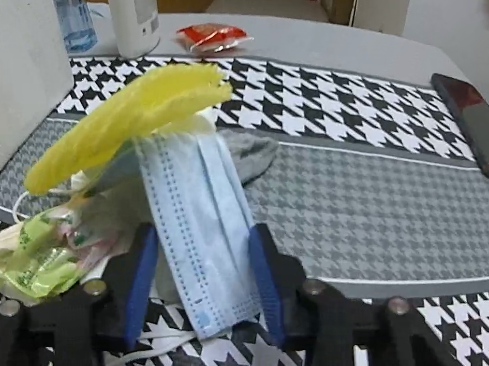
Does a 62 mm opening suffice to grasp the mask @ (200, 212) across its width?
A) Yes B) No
A
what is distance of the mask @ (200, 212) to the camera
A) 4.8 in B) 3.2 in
A
